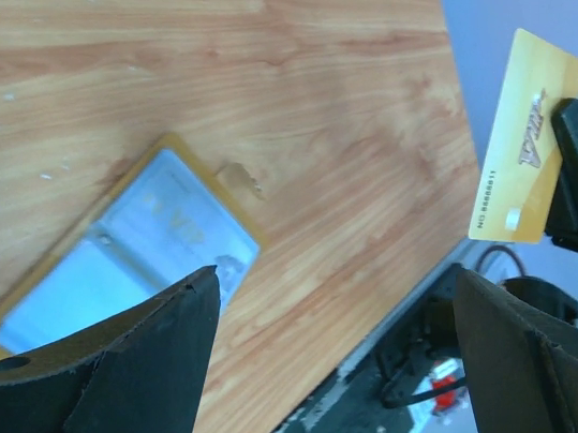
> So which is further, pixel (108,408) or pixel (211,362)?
Pixel (211,362).
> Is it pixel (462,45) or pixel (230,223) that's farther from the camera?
Pixel (462,45).
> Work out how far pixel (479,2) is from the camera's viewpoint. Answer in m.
Roughly 0.606m.
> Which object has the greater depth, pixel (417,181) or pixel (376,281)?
Pixel (417,181).
